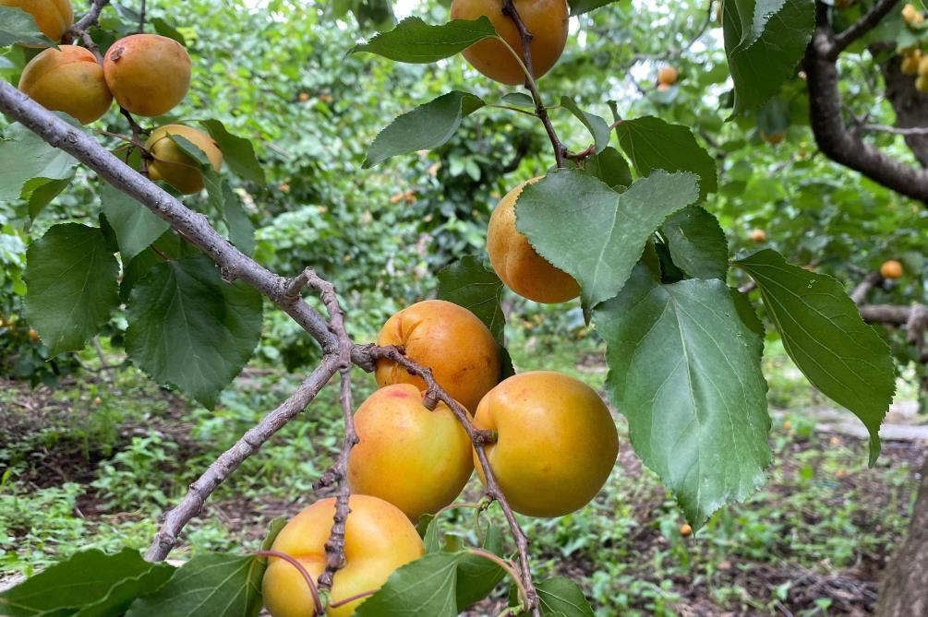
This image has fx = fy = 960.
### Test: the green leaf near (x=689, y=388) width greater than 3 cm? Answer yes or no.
Yes.

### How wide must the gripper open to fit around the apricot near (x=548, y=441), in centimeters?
About 5.5 cm across.

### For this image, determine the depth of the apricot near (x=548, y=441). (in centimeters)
35.8 cm or so.

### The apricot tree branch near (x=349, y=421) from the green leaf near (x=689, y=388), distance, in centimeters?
My estimate is 12.0 cm.

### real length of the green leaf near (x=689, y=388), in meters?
That's around 0.087 m.

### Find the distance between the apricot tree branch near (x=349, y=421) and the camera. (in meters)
I'd say 0.295 m.

